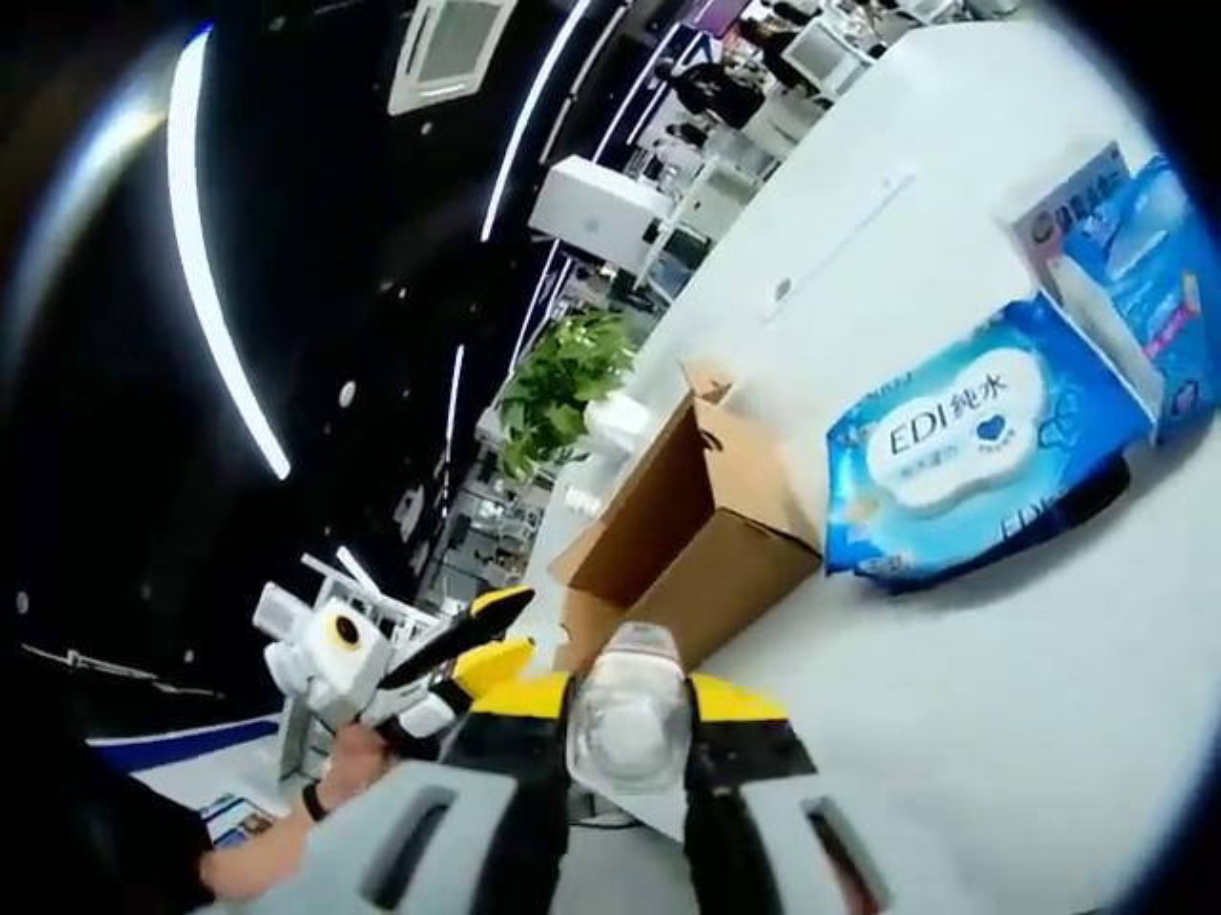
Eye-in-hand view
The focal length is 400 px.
Prompt: Hauling the green potted plant over to the blue pack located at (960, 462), which side of the green potted plant is the trailing side, right or left?
A: left
B: right
Response: A

Prompt: The blue pack would linger in the frame longest under a pan in which direction, right or left?
A: right
B: left
Response: A

